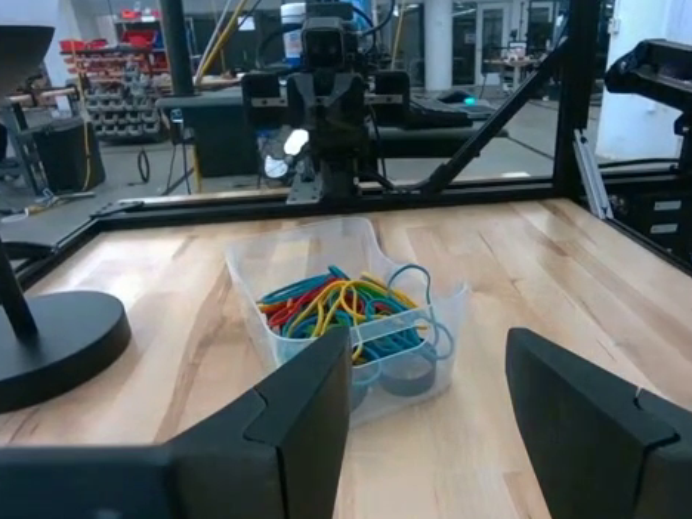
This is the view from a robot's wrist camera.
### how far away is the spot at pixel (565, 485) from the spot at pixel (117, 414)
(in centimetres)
Roughly 28.2 centimetres in a straight line.

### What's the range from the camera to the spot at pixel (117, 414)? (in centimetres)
It's about 29.3 centimetres away.

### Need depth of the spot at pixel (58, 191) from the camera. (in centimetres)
Roughly 341.7 centimetres.

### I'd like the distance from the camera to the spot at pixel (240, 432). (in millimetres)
62 millimetres from the camera.

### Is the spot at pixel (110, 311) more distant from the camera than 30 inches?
Nope

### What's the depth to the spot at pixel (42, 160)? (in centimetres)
Approximately 335.4 centimetres.

